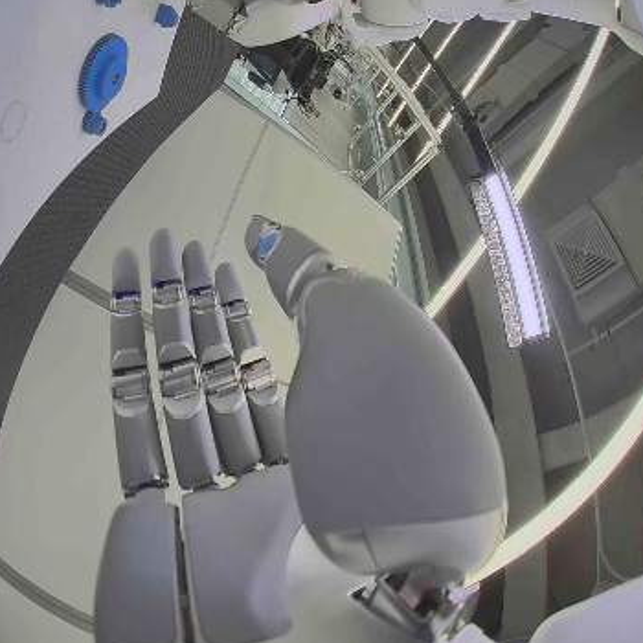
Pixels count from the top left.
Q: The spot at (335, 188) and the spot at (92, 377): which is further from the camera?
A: the spot at (335, 188)
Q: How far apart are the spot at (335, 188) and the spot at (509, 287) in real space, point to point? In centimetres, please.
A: 105.2 centimeters
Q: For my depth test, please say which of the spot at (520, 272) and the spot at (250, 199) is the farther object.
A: the spot at (250, 199)
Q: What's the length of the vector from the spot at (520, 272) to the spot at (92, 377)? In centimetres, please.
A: 167.7 centimeters
